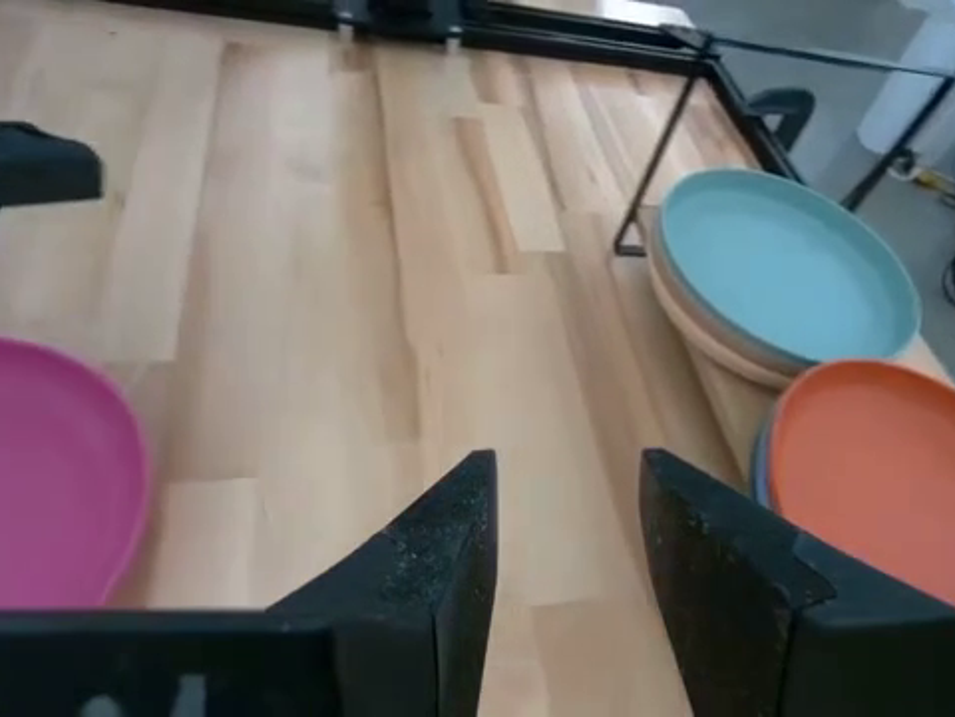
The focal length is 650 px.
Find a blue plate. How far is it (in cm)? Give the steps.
Pixel: (782, 261)
Edges: (663, 202), (914, 335)
Apparent span = sqrt((914 - 663)^2 + (335 - 202)^2) = 284 px
True span: about 19.3 cm
Depth = focal length * true span / apparent span = 650 * 19.3 / 284 = 44.2 cm
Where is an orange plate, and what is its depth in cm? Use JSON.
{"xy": [910, 478], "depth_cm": 36.8}
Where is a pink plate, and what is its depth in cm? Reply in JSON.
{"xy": [12, 441], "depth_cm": 32.8}
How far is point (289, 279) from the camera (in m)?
0.439
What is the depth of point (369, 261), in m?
0.467
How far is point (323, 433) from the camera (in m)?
0.376
